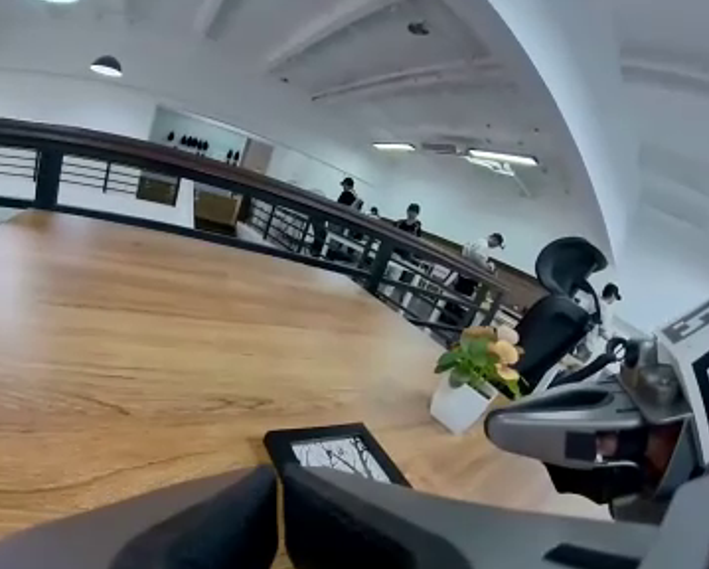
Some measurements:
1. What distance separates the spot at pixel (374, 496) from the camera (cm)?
7.4
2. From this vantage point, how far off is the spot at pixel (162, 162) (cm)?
70.6
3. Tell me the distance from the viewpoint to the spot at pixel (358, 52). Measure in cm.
405.0
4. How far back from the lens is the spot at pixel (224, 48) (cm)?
429.7
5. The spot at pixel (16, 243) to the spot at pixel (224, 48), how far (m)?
5.994
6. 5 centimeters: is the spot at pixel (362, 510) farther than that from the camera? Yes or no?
yes
